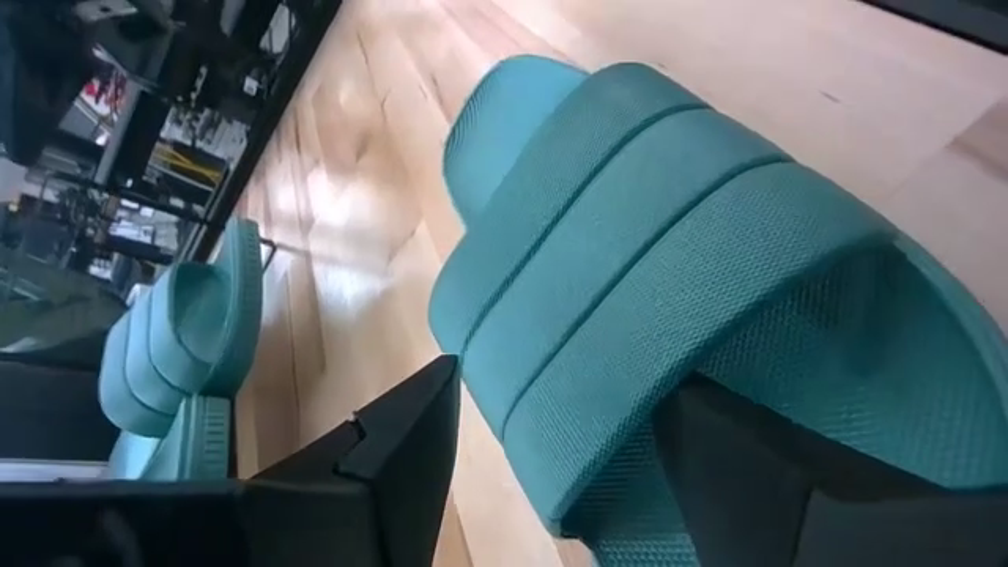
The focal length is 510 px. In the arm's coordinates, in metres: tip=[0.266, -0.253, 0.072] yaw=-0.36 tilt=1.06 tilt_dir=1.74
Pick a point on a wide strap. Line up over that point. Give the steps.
Wide strap: pixel (632, 315)
Going straight down, the gripper lands at: (564, 381)
Gap right in the image ≈ 0.018 m
Gap up in the image ≈ 0.010 m
Image right, in the arm's axes = (cos(yaw), sin(yaw)) = (cos(-0.36), sin(-0.36)) = (0.936, -0.352)
Image up, in the arm's axes = (-sin(yaw), cos(yaw)) = (0.352, 0.936)
Move = gap right × image right + gap up × image up = 0.018 × (0.936, -0.352) + 0.010 × (0.352, 0.936) = (0.020, 0.003) m
New position = tip + move = (0.266, -0.253) + (0.020, 0.003) = (0.286, -0.250) m
Distance to move = √(0.020² + 0.003²) = 0.02022 m
Already lined up (within 0.02 m)? 0.02022 ≥ 0.02, so no
